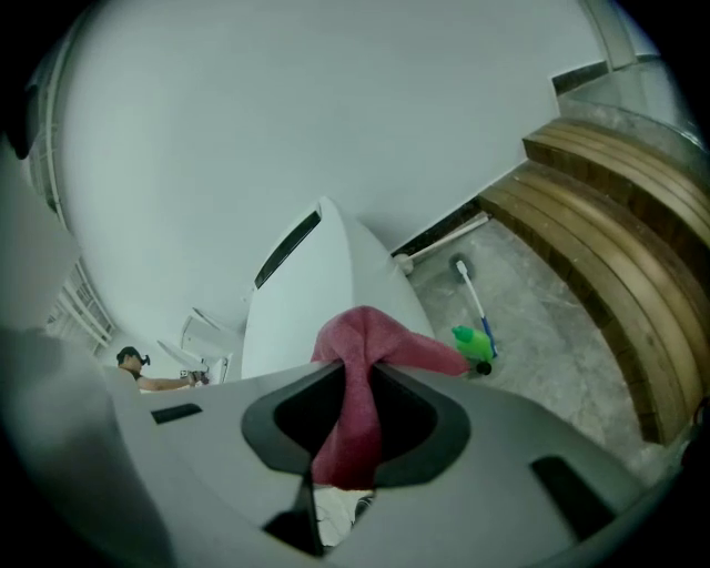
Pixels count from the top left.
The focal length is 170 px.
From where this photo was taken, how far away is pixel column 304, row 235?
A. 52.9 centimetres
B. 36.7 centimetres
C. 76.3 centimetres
B
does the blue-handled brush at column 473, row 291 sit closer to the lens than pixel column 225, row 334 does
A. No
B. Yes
B
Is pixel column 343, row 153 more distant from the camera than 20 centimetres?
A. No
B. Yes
B
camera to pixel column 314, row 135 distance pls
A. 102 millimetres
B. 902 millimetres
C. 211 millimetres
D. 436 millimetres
D
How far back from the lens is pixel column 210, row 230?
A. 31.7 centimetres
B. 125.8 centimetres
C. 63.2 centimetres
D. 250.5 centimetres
C
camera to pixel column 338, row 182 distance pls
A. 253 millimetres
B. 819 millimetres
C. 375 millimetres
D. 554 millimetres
D
